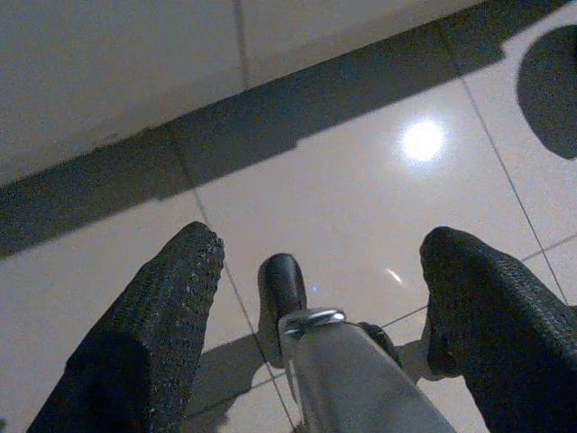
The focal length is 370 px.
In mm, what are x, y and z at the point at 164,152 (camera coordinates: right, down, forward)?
(-226, -114, 661)

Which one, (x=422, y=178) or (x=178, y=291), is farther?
(x=422, y=178)

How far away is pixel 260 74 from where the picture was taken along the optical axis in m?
0.569

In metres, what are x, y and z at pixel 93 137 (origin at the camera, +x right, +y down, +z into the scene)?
(-0.284, -0.114, 0.529)

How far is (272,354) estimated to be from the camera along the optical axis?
0.643m

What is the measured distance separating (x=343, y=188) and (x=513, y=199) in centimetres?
33.1

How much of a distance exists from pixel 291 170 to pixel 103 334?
616 millimetres

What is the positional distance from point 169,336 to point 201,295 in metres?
0.019

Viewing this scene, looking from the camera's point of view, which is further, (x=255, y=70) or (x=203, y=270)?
(x=255, y=70)

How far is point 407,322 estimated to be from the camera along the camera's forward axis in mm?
661

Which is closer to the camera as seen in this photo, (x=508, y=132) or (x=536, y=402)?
(x=536, y=402)

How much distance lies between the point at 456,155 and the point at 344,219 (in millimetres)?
251

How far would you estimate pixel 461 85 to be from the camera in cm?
70.4

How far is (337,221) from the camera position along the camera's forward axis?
0.668m

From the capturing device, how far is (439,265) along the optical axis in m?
0.094

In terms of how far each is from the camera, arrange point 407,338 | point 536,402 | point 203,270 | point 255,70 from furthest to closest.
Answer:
1. point 407,338
2. point 255,70
3. point 203,270
4. point 536,402

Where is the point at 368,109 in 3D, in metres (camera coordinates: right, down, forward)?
(0.146, -0.200, 0.688)

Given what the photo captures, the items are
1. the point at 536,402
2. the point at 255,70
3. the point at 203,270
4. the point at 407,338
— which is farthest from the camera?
the point at 407,338

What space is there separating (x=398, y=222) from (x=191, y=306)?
2.092 feet

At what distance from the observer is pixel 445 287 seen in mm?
90

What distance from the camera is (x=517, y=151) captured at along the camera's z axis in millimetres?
704

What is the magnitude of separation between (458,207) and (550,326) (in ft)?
2.246

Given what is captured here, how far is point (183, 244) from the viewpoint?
0.290 feet
